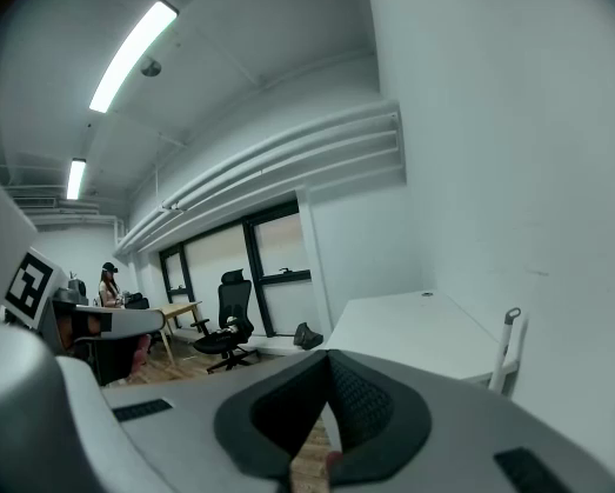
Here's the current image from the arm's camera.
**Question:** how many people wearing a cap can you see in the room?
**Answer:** just one

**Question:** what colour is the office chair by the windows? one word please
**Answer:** black

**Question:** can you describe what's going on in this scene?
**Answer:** it's an office-like room with pale walls, pipes running along the wall and dark-framed windows. there's a desk chair near a wooden-legged table, a plain work surface on the right, and a person in the background on the left. part of the gripper fills the bottom of the view.

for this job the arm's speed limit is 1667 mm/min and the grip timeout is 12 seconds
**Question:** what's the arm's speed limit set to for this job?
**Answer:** 1667 mm/min

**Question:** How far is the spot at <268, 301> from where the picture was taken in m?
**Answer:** 2.41 m

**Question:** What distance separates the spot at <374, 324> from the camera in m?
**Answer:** 0.74 m

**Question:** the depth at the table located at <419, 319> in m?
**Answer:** 0.66 m

